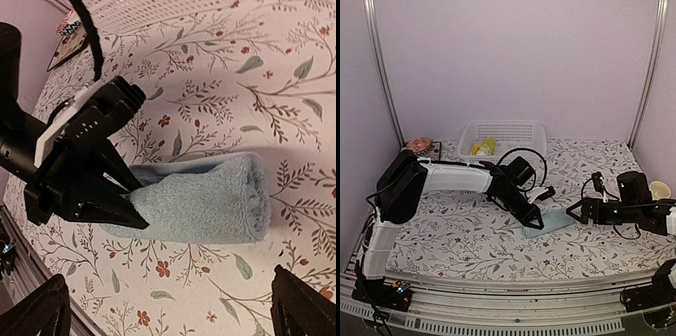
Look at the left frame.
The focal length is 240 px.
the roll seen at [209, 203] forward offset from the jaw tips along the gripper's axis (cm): 6.8
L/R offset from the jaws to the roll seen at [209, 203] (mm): right 26
